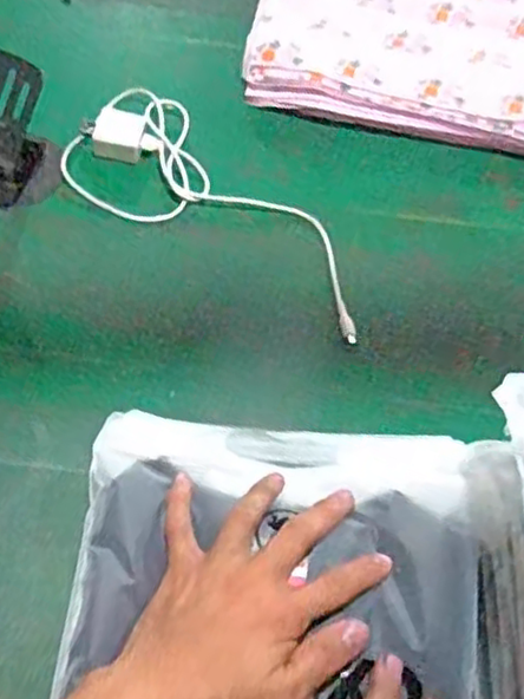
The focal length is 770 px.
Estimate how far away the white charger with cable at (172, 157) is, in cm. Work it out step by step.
Edges: (60, 162), (355, 323)
Actual size ≈ 28.9 cm
Apparent size = √((355 - 60)² + (323 - 162)²) = 336 px
Distance from the camera = focal length × actual size / apparent size = 770 × 28.9 / 336 = 66.2 cm
